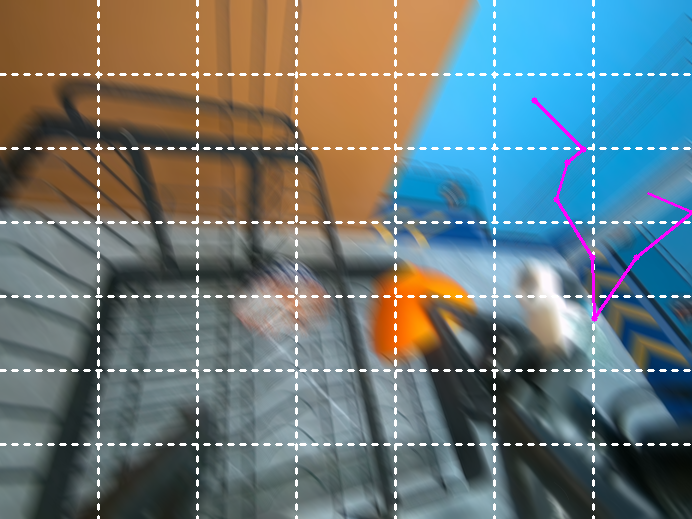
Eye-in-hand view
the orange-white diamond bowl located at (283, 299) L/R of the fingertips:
left
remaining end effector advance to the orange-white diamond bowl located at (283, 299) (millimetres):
232
